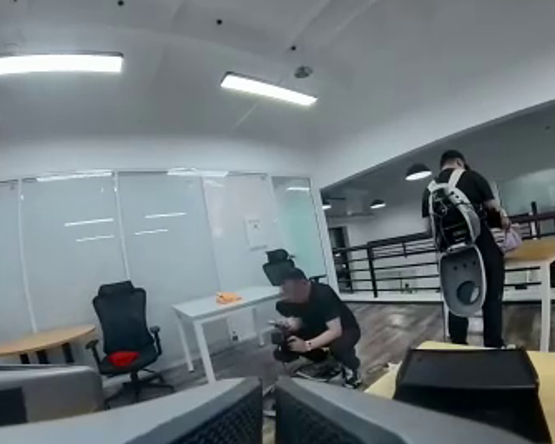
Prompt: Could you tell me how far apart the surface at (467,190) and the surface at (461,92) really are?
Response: about 1.84 metres

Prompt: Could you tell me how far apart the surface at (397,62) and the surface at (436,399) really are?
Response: about 3.76 metres

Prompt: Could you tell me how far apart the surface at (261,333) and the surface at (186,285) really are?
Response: about 1.04 metres

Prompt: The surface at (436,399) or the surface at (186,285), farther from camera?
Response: the surface at (186,285)

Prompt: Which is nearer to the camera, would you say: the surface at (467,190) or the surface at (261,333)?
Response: the surface at (467,190)

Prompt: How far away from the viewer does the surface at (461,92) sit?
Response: about 2.41 metres

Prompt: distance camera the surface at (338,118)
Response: about 3.85 metres

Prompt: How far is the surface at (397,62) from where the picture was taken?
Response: about 2.91 metres

